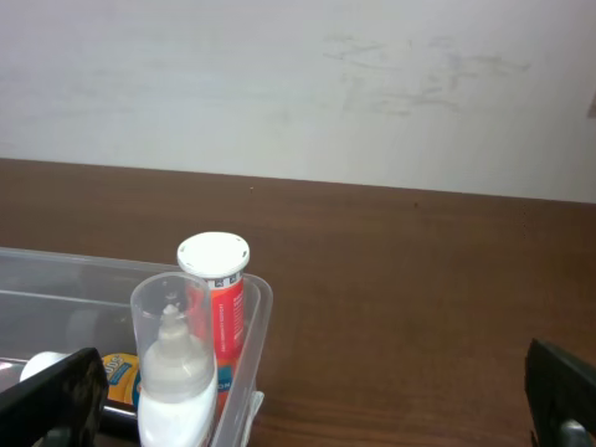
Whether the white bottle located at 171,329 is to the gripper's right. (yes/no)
no

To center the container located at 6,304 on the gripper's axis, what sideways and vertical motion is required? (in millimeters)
The in-plane displacement from the gripper axis to the container located at 6,304 amounts to 202 millimeters to the left and 95 millimeters down.

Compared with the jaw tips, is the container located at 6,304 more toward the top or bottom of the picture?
The container located at 6,304 is nearer the top of the picture than the jaw tips.

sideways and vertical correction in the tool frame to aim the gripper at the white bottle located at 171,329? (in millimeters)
The gripper should go 48 millimeters to the left and 29 millimeters down.

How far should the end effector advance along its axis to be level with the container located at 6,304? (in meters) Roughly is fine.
Approx. 0.15 meters.

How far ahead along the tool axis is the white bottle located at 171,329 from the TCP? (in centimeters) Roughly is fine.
About 5 centimeters along the axis.

